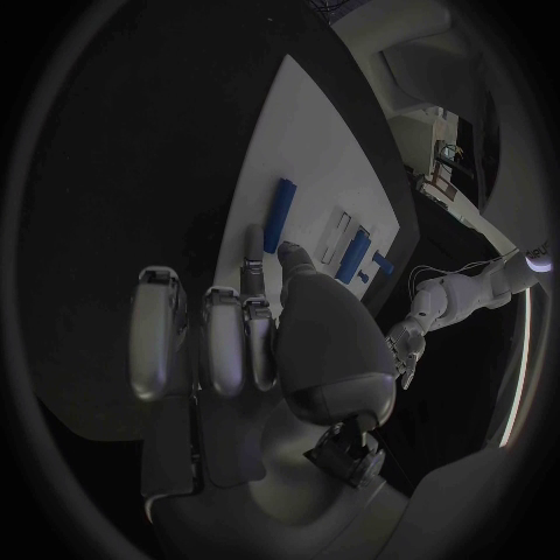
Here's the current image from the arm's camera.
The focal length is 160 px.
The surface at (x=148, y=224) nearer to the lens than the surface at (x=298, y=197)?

yes

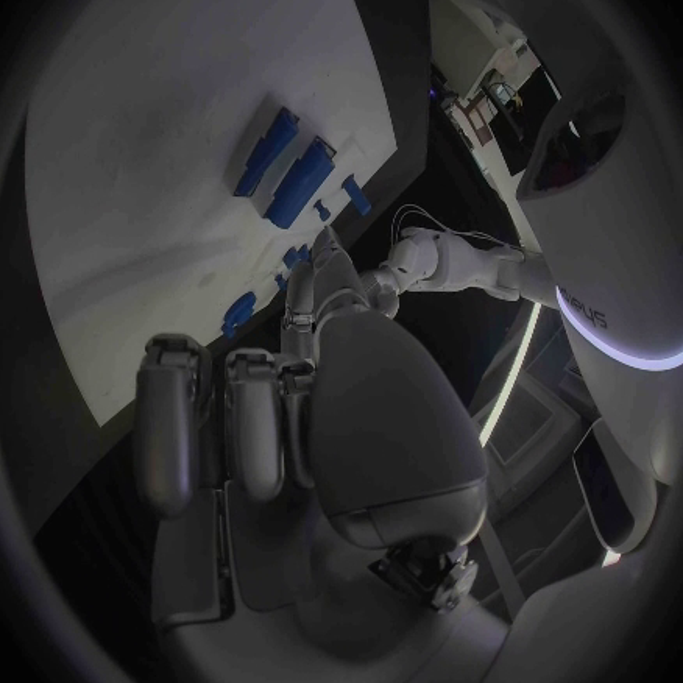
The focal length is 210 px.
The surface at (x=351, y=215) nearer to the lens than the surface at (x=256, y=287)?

no

